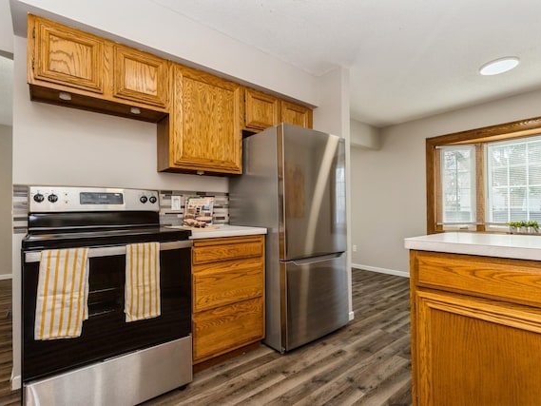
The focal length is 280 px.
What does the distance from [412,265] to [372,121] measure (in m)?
3.70

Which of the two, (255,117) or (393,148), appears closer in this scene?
(255,117)

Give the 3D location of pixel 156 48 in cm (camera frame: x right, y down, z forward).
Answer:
(-77, -104, 191)

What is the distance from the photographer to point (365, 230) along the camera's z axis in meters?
5.01

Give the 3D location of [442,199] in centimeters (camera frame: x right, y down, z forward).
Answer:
(250, -6, 412)

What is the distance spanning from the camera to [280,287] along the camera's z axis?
2.11 m

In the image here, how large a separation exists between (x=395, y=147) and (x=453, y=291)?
154 inches

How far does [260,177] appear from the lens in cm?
228

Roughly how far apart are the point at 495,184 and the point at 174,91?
4.10 metres

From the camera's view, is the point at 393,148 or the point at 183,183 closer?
the point at 183,183

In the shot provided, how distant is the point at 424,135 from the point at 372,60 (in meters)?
2.11

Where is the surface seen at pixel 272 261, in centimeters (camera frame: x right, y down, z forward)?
(1, 45, 218)

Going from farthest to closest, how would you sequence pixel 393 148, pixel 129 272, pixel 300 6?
pixel 393 148 > pixel 300 6 > pixel 129 272

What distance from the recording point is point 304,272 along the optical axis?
2.21m

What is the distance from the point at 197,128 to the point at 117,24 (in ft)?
2.55

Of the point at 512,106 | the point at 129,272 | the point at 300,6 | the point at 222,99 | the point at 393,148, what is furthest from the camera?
the point at 393,148

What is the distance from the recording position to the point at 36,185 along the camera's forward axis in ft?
5.55

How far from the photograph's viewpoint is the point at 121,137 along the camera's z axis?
6.81ft

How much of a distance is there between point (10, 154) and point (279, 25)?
190 inches

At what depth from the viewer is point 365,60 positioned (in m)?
2.67

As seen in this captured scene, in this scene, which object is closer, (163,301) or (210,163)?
(163,301)

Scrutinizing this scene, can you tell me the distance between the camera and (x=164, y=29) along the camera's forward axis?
1949 mm

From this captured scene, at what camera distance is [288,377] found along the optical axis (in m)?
1.81
